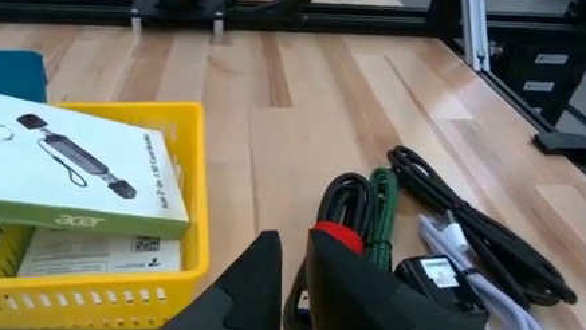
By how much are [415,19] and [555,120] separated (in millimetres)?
291

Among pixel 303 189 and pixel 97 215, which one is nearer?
pixel 97 215

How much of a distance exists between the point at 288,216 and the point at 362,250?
0.059 meters

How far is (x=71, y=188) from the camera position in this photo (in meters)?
0.205

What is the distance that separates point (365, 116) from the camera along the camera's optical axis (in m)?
0.422

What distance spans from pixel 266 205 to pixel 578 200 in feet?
0.784

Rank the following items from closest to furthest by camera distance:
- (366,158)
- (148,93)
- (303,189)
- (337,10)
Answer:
(303,189), (366,158), (148,93), (337,10)

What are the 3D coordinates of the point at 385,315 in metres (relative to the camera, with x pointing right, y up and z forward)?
(0.013, -0.022, 0.065)

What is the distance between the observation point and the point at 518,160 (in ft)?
1.256

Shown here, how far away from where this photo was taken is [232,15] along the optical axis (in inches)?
22.71

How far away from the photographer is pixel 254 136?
373mm

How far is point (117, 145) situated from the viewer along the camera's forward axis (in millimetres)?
251

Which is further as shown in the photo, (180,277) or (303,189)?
(303,189)

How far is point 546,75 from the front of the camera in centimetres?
66.8

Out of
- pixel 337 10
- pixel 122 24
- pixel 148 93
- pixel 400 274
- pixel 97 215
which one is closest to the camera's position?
pixel 97 215

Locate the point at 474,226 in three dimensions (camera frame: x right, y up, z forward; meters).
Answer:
(0.111, -0.038, 0.277)

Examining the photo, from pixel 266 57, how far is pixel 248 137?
0.178 m

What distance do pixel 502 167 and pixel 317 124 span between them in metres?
0.158

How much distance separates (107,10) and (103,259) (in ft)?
1.445

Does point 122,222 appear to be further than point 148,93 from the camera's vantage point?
No

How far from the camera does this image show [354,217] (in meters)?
0.270

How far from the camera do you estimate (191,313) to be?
0.208 ft

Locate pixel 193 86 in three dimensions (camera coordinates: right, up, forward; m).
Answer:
(-0.101, 0.079, 0.436)
